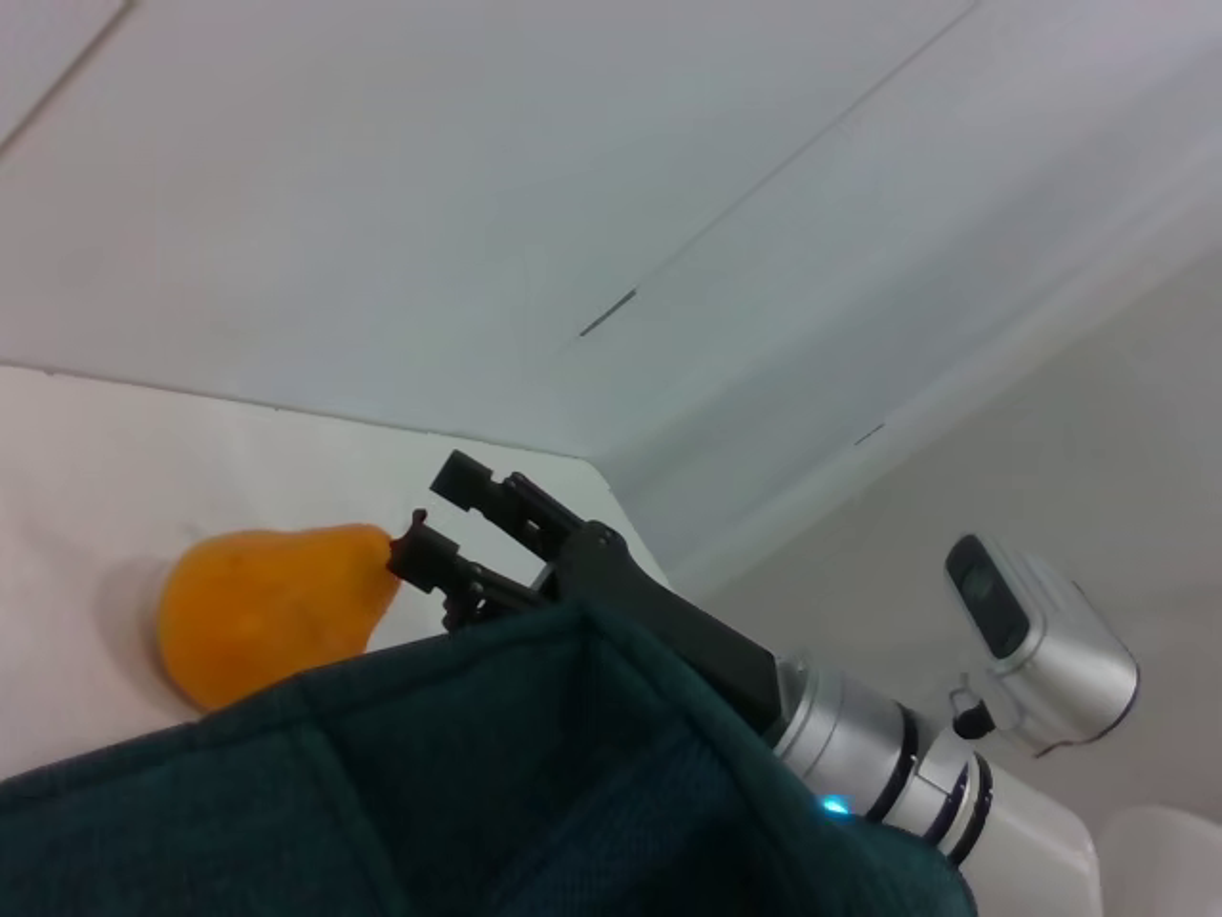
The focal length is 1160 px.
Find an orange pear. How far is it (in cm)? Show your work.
Pixel: (268, 606)
Endpoints: (157, 645), (390, 555)
Span in the image = √((390 − 157)² + (645 − 555)²) = 250 px
Actual span ≈ 8.3 cm
Distance = focal length × actual span ÷ span in the image = 1160 × 8.3 ÷ 250 = 38.5 cm
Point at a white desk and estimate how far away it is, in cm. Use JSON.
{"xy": [115, 459], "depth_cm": 45.3}
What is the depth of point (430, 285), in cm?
54.2
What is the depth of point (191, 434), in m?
0.502
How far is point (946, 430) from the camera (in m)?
1.552
